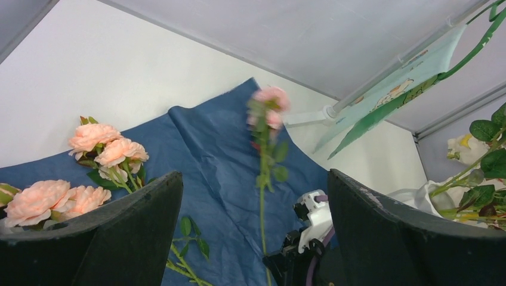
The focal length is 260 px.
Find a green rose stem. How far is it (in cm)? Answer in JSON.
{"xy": [447, 187], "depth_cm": 40.1}
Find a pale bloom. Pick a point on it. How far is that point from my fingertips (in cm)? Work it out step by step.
Where the fingertips would meet: at (253, 176), depth: about 14.9 cm
Pale bloom: at (43, 198), depth: about 30.5 cm
Forward = object depth - fingertip depth = 30.5 - 14.9 = 15.6 cm
Right of the fingertips: about -25.3 cm
Down from the fingertips: about 4.6 cm
Total distance = sqrt(forward^2 + right^2 + down^2) = sqrt(15.6^2 + (-25.3)^2 + 4.6^2) = 30.1 cm
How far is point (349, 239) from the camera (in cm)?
11.1
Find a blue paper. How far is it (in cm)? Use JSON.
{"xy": [194, 139], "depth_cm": 52.9}
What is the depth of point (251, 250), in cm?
47.0
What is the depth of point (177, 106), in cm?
54.9
